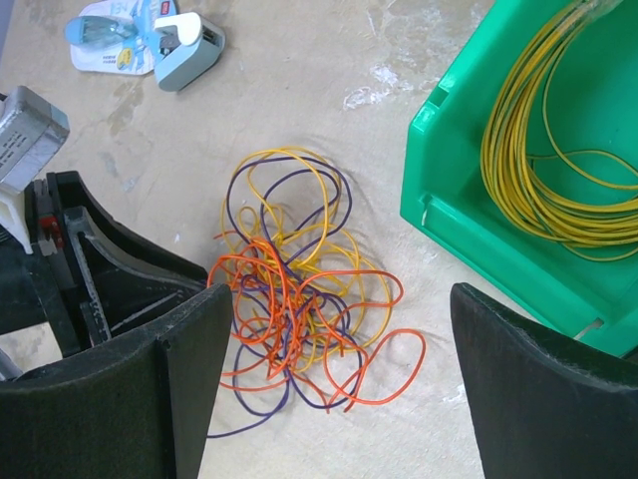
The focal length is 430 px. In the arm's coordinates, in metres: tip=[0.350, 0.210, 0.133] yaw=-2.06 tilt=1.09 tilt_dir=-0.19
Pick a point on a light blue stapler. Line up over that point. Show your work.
Light blue stapler: pixel (194, 37)
Spot straight below the gripper: (444, 292)
Error right in the picture ≈ -0.179 m
Error up in the picture ≈ 0.197 m
Picture right, in the arm's axes = (cos(yaw), sin(yaw)) = (cos(-2.06), sin(-2.06)) = (-0.470, -0.883)
Picture up, in the arm's axes = (-sin(yaw), cos(yaw)) = (0.883, -0.470)
Move = error right · picture right + error up · picture up = -0.179 · (-0.470, -0.883) + 0.197 · (0.883, -0.470) = (0.258, 0.065) m
Target = tip + move = (0.350, 0.210) + (0.258, 0.065) = (0.608, 0.275) m
Distance to move = √(0.258² + 0.065²) = 0.266 m
Lined up already (within 0.02 m)? 0.266 ≥ 0.02, so no
